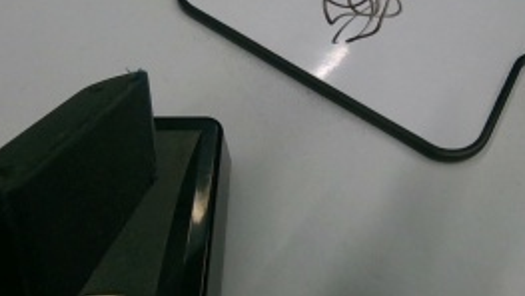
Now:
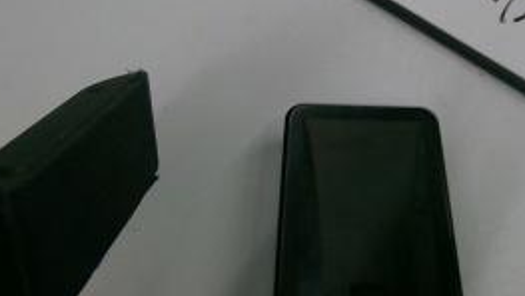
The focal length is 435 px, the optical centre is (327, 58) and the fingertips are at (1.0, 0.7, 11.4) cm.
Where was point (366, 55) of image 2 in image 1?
[194, 78]
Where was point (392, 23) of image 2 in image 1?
[227, 47]
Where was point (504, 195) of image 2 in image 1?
[311, 209]
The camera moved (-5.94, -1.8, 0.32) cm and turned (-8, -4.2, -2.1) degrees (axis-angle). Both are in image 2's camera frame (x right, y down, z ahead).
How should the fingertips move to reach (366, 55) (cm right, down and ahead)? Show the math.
Match in image 1: (194, 78)
Lens distortion: small
Without the rotation = (194, 78) rotated by (8, 4.2, 2.1) degrees = (228, 13)
Shift in x = 228 - 366 = -138 px
Pixels from centre = 228 - 327 = -99 px
Depth = (focal length * move right - pixels from centre * move ahead) / shift = (435 * (-5.94) - (-99) * 0.32) / (-138) = (-2583.9 - (-31.68)) / (-138) = -2552.22 / (-138) = 18.5 cm
Right of the camera = (x - centre x) * depth / focal length = (366 - 327) * 18.5 / 435 = 1.7 cm
Down from the camera = (y - centre y) * depth / focal length = (55 - 58) * 18.5 / 435 = -0.1 cm
From the fingertips = (right, down, depth) - fingertips = (1.7, -0.1, 18.5) - (1.0, 0.7, 11.4) = (0.7, -0.8, 7.1) cm
Would the fingertips close on that exact spot? no
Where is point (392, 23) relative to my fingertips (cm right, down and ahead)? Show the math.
Match in image 1: (227, 47)
Lens distortion: small
Without the rotation = (227, 47) rotated by (8, 4.2, 2.1) degrees = (261, -17)
Shift in x = 261 - 392 = -131 px
Pixels from centre = 261 - 327 = -66 px
Depth = (focal length * move right - pixels from centre * move ahead) / shift = (435 * (-5.94) - (-66) * 0.32) / (-131) = (-2583.9 - (-21.12)) / (-131) = -2562.78 / (-131) = 19.6 cm
Right of the camera = (x - centre x) * depth / focal length = (392 - 327) * 19.6 / 435 = 2.9 cm
Down from the camera = (y - centre y) * depth / focal length = (23 - 58) * 19.6 / 435 = -1.6 cm
From the fingertips = (right, down, depth) - fingertips = (2.9, -1.6, 19.6) - (1.0, 0.7, 11.4) = (1.9, -2.3, 8.2) cm
Would the fingertips close on that exact spot? no
